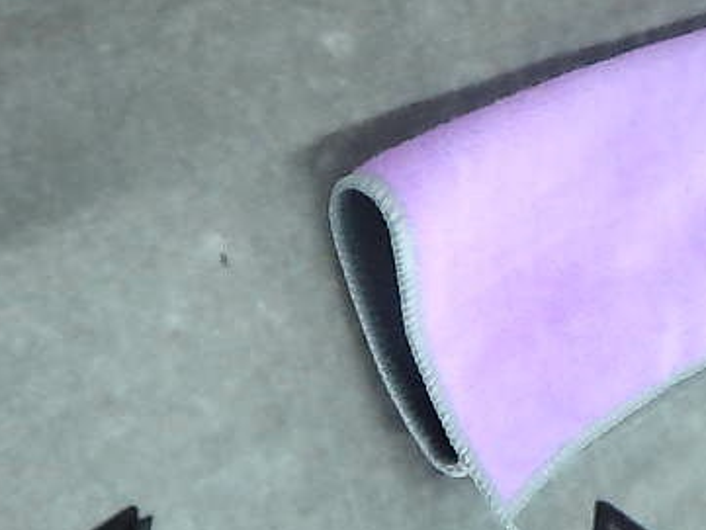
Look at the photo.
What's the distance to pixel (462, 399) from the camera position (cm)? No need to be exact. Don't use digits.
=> Twenty-six centimetres.
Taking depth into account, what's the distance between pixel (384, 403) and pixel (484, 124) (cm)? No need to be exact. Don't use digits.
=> Nine centimetres.
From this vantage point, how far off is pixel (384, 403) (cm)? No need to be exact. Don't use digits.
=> Twenty-seven centimetres.
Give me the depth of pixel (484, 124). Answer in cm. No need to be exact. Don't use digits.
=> Twenty-seven centimetres.
